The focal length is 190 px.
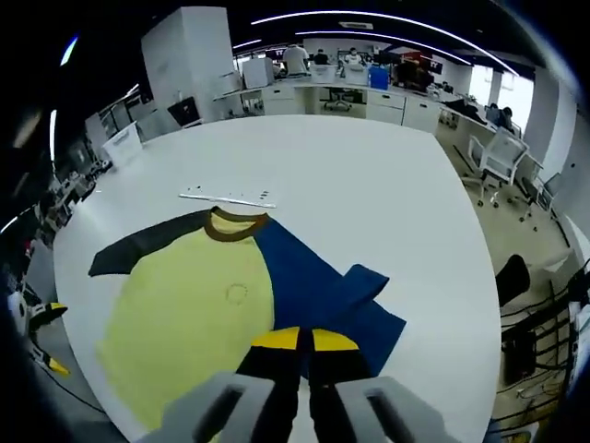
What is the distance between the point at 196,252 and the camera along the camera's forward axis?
307 millimetres

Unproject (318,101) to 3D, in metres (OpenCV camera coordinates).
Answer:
(0.256, -2.150, 2.514)

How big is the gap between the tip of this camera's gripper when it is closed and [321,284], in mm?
132

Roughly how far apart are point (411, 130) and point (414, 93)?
170.2cm

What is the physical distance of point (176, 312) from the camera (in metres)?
0.240

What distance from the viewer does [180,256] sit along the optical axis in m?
0.304

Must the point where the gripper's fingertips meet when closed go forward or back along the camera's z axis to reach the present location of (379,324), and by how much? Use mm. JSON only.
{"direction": "forward", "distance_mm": 86}

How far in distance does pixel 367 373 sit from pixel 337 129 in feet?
2.318

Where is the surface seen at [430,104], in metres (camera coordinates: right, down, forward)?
(1.295, -1.337, 1.292)

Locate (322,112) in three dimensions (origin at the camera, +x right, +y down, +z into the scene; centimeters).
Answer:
(36.8, -231.2, 304.1)

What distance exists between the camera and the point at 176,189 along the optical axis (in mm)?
459

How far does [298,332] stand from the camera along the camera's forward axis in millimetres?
98

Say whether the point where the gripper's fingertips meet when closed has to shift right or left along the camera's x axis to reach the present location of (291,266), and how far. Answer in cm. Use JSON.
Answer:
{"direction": "left", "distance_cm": 2.6}

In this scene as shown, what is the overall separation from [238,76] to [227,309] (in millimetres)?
2631

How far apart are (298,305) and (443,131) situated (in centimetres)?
426.3

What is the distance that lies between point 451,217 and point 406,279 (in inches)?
8.06

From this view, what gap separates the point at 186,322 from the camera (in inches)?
9.07

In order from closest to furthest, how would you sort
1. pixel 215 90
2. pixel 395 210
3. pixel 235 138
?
pixel 395 210 → pixel 235 138 → pixel 215 90

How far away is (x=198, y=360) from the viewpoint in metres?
0.197

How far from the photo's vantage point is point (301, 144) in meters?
0.540

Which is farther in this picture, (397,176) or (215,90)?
(215,90)

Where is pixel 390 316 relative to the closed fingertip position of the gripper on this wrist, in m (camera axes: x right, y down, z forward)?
(0.103, 0.047, 0.093)

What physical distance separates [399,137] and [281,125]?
450 millimetres

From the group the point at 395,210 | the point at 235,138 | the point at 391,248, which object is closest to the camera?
the point at 391,248

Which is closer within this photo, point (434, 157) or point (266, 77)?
point (434, 157)

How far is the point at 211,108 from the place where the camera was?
2016 millimetres

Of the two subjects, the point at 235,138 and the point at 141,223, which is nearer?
the point at 141,223
